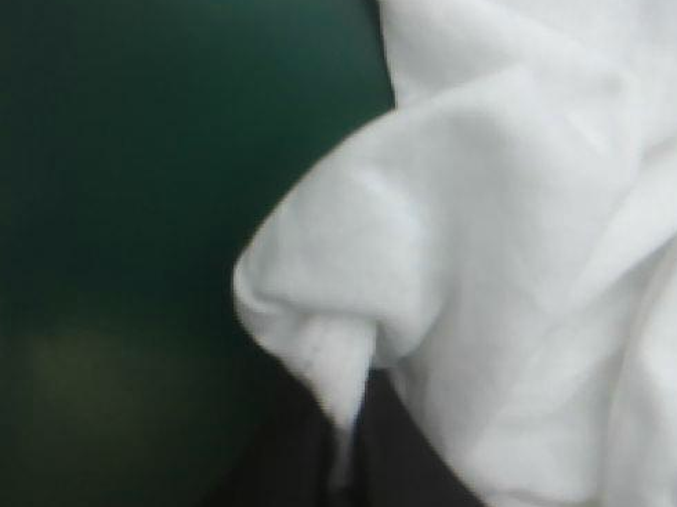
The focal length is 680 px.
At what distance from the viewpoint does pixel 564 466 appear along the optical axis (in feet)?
0.382

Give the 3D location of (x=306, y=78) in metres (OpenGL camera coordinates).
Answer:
(-0.005, 0.027, -0.104)

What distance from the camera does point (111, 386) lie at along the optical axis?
0.390ft

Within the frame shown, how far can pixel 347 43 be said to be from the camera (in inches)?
4.03

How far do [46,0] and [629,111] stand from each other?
8.6 cm

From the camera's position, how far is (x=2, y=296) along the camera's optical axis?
113mm

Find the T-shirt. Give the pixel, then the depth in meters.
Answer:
(565, 216), 0.095 meters

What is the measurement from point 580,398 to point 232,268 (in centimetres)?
6.2

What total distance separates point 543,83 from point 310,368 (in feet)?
0.176

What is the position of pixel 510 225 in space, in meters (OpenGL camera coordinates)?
(0.024, 0.004, -0.096)

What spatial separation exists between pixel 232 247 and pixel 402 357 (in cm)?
3.3

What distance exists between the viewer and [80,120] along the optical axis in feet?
0.343

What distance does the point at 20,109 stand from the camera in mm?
104

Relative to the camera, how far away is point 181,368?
0.118m

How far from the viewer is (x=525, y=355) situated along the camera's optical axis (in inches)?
4.03
